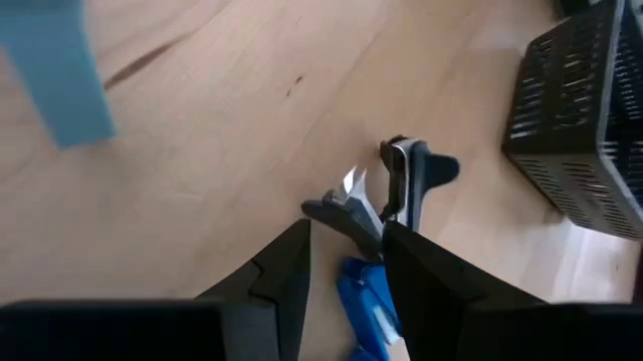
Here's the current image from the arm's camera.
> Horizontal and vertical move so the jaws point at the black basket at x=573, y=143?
Right: 11.7 cm and up: 1.6 cm.
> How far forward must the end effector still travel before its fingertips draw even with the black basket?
Approximately 6.3 cm.
